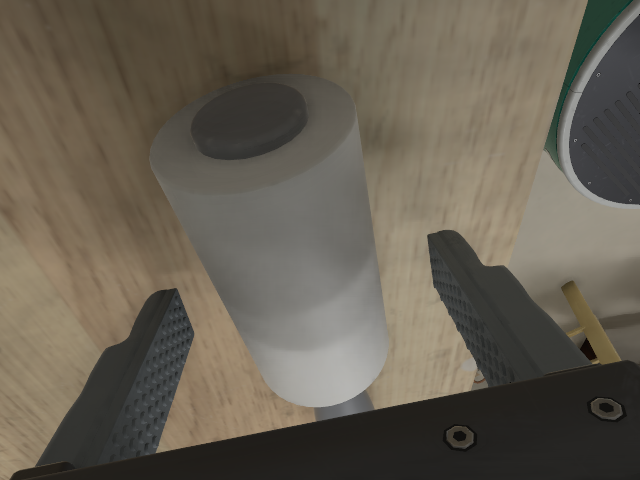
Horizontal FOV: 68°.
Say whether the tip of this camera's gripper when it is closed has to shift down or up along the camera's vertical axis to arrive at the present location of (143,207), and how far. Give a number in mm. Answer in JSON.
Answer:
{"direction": "up", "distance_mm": 27}

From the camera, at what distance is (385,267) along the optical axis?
19.8 centimetres

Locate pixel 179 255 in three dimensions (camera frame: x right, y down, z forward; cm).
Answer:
(-5.3, 0.6, 17.9)

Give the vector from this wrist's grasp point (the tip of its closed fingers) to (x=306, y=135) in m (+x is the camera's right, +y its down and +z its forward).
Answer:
(0.001, -0.040, -0.056)

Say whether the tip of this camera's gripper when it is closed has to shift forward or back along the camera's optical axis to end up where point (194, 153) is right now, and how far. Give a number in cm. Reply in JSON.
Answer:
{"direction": "back", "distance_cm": 5.2}

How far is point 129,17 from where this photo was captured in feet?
0.395

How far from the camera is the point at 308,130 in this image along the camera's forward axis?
0.110 meters

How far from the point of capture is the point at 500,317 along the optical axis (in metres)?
0.109

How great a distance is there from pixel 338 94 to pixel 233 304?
6.4 cm

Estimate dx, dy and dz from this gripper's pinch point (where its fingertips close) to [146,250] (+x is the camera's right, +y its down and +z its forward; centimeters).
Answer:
(-6.0, -1.2, 1.2)

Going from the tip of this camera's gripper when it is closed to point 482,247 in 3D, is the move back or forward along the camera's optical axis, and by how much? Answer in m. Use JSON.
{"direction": "forward", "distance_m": 0.032}

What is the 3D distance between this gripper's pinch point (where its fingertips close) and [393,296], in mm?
62

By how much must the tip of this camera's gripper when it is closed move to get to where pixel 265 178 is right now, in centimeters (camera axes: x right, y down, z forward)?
(-0.7, -2.9, -6.4)

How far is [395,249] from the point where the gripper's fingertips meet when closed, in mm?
46

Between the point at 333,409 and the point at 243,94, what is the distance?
14.1 centimetres

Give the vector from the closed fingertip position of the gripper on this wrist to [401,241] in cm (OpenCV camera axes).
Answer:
(3.7, -1.5, 2.4)

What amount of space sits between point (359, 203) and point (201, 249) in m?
0.042

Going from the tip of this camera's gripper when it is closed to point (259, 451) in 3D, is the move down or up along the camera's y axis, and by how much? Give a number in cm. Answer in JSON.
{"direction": "down", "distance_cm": 1.7}

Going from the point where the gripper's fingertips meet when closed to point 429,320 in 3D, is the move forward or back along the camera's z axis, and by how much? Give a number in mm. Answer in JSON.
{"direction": "forward", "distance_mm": 64}

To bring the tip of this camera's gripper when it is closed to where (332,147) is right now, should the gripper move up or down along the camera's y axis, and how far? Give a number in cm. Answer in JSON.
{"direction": "up", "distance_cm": 3.6}
